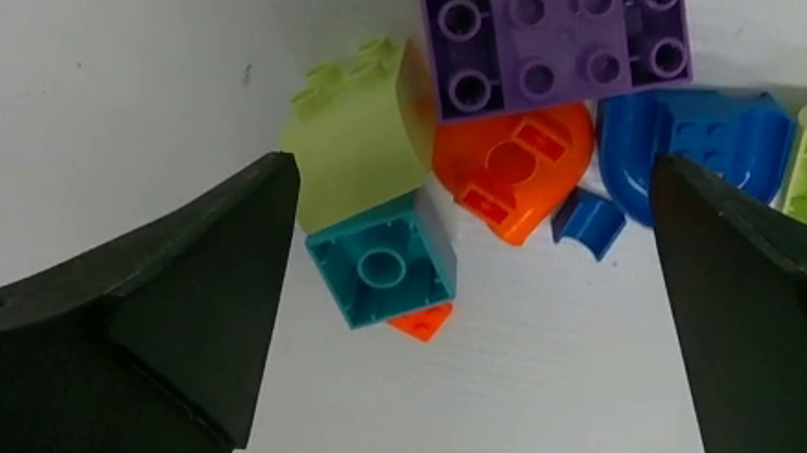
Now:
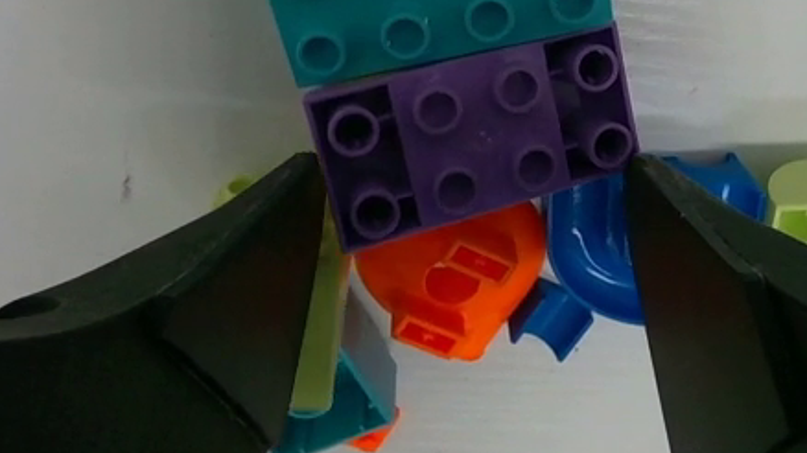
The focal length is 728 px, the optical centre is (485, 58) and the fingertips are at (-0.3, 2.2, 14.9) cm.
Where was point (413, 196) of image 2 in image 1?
[501, 81]
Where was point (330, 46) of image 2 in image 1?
out of view
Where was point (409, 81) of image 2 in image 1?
out of view
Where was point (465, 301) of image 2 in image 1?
[520, 182]
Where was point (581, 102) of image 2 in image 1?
[644, 26]
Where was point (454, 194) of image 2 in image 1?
[536, 82]
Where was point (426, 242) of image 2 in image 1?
[504, 121]
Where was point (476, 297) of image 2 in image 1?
[530, 180]
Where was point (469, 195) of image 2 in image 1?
[548, 85]
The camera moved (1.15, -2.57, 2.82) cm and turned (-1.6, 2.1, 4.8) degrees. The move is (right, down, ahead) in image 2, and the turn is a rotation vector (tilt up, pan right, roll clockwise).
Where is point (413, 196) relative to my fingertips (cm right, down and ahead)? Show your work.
Match in image 1: (501, 81)
Lens distortion: small
Without the rotation = (501, 81) rotated by (1.6, -2.1, -4.8) degrees = (475, 60)
Disparity in y = 60 - 196 = -136 px
Pixels from centre = 60 - 58 = 2 px
Depth = (focal length * move down - pixels from centre * move ahead) / disparity = (728 * (-2.57) - 2 * 2.82) / (-136) = (-1870.96 - 5.64) / (-136) = -1876.6 / (-136) = 13.8 cm
Right of the camera = (x - centre x) * depth / focal length = (413 - 485) * 13.8 / 728 = -1.4 cm
Down from the camera = (y - centre y) * depth / focal length = (196 - 58) * 13.8 / 728 = 2.6 cm
Offset = (right, down, depth) - fingertips = (-1.4, 2.6, 13.8) - (-0.3, 2.2, 14.9) = (-1.1, 0.4, -1.1) cm
Would the fingertips close on that exact spot? yes
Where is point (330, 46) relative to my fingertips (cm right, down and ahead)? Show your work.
Match in image 1: out of view, so can't triangulate
Depth: about 13.7 cm
Right of the camera = (x - centre x) * depth / focal length = (330 - 485) * 13.7 / 728 = -2.9 cm
Down from the camera = (y - centre y) * depth / focal length = (46 - 58) * 13.7 / 728 = -0.2 cm
Offset = (right, down, depth) - fingertips = (-2.9, -0.2, 13.7) - (-0.3, 2.2, 14.9) = (-2.6, -2.4, -1.2) cm
Would the fingertips close on that exact spot? no
